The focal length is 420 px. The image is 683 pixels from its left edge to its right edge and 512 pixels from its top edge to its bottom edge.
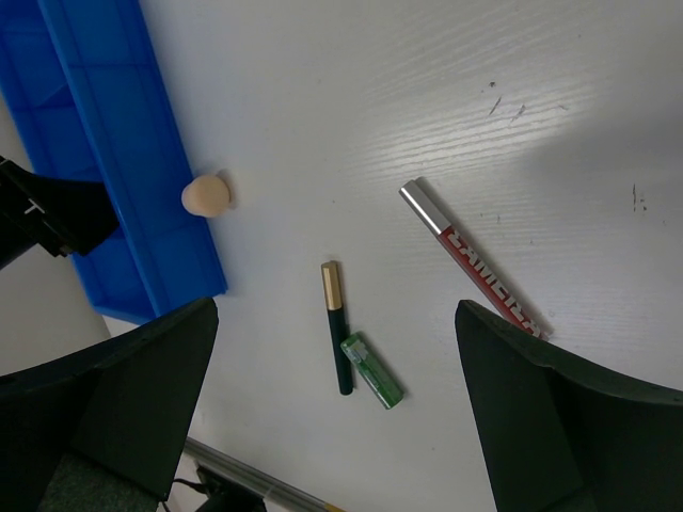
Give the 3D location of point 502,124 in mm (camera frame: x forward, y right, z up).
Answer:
(233, 84, 72)

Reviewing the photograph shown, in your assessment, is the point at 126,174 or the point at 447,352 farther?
the point at 126,174

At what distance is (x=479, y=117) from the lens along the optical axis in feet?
0.785

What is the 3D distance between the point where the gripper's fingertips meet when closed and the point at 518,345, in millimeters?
68

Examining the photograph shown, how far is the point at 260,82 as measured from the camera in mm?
333

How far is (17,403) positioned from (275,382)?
0.440 m

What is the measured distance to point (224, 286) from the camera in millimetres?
466

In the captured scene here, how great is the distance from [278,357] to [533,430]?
40.0cm

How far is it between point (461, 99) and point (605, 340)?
0.162m

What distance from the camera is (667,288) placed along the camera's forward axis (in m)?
0.211

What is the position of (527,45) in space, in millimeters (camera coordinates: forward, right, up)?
(212, 90, 106)

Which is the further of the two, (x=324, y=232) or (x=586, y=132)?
(x=324, y=232)

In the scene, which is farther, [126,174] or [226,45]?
[126,174]

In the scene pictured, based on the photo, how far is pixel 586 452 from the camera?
6.6 centimetres

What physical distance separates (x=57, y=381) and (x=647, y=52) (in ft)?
0.798

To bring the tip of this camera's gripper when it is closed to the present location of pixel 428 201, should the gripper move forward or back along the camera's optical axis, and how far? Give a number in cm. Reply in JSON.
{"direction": "forward", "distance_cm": 12.1}

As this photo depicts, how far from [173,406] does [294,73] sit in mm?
263

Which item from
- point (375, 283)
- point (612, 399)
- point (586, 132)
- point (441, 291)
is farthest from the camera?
point (375, 283)

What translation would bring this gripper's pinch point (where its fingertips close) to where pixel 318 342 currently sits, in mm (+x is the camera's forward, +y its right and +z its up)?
(257, -26, -68)

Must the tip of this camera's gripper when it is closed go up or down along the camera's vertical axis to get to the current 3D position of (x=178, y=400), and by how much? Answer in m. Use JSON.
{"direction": "down", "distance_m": 0.023}

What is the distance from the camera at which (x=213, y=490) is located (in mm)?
708

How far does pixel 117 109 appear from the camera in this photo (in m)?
0.369

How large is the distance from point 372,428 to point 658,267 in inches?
11.16

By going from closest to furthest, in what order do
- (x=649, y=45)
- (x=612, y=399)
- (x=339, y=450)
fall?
(x=612, y=399) < (x=649, y=45) < (x=339, y=450)

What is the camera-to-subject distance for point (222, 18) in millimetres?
335

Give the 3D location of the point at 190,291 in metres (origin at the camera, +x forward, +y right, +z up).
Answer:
(0.430, -0.165, -0.040)

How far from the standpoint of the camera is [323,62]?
29.0 centimetres
